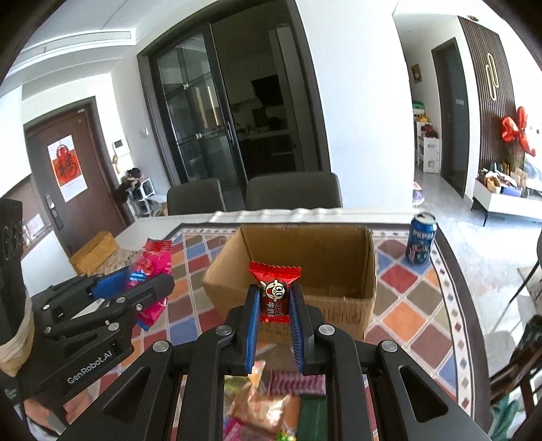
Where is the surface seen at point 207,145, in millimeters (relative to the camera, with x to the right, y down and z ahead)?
(-589, -781, 1668)

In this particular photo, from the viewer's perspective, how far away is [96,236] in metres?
0.77

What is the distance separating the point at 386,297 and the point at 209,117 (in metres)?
1.77

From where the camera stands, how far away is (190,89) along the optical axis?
138.0cm

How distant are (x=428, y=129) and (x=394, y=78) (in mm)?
2421

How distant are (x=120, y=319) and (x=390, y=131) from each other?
143.9cm

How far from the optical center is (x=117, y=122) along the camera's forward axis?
1.60 metres

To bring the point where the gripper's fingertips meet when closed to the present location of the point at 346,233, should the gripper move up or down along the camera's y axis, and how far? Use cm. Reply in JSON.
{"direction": "up", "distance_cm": 3.6}

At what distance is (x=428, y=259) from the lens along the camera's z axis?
390 millimetres

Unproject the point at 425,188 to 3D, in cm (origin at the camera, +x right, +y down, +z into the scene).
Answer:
(201.6, -59.8, 220.8)

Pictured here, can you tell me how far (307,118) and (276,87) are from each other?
0.77 m

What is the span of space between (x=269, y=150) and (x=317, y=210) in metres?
2.30

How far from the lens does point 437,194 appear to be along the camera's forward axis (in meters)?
2.02

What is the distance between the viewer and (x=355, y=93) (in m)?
0.99

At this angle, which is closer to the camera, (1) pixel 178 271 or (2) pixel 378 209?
(1) pixel 178 271

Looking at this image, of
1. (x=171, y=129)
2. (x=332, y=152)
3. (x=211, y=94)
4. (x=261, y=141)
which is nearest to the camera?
(x=332, y=152)

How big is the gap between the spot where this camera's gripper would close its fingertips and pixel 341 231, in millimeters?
220

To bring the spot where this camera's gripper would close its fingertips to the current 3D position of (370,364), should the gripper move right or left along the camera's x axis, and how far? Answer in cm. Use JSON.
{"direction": "right", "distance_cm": 3.3}

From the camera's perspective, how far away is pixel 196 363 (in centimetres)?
5.4

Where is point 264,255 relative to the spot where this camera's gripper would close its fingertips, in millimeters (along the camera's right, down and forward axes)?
(-19, 6, 271)

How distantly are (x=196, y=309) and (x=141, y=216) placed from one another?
2114 mm

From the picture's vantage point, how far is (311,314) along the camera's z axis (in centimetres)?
9.0

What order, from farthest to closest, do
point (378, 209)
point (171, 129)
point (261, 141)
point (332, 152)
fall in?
1. point (261, 141)
2. point (171, 129)
3. point (332, 152)
4. point (378, 209)

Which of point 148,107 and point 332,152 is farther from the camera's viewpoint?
point 148,107

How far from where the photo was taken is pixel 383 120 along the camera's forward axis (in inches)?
40.41

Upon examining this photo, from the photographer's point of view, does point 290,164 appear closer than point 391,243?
No

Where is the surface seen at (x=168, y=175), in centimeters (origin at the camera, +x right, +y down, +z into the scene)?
(-104.8, -57.9, 184.1)
